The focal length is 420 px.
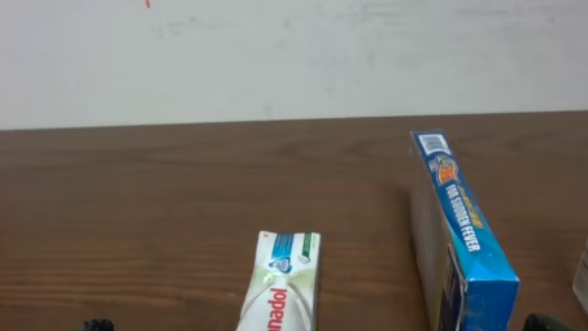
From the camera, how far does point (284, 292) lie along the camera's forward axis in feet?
0.910

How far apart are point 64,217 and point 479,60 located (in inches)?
21.24

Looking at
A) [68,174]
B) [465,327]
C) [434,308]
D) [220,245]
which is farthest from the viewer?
[68,174]

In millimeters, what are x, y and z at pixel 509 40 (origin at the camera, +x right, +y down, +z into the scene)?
(285, -164, 554)

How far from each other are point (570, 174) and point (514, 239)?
5.65 inches

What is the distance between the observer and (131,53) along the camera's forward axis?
0.596m

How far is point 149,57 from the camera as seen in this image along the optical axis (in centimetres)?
59.7

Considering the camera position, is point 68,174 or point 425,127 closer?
point 68,174

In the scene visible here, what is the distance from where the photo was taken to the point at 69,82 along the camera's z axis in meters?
0.622

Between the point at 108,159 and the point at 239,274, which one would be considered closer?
the point at 239,274

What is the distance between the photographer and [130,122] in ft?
2.123

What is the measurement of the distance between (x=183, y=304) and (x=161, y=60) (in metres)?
0.388

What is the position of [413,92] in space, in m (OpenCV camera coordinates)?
(0.168, -0.101, 0.591)

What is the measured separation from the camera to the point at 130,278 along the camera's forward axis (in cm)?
34.9

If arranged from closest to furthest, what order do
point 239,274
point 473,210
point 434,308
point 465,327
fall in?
1. point 465,327
2. point 473,210
3. point 434,308
4. point 239,274

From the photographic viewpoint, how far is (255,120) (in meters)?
0.623

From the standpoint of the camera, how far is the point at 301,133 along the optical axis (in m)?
0.571

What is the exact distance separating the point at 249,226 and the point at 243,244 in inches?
1.04

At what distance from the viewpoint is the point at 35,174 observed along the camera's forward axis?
20.56 inches

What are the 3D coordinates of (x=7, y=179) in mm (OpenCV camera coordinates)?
(-345, 18, 514)

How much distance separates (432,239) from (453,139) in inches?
11.45

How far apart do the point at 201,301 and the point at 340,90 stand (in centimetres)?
37.1
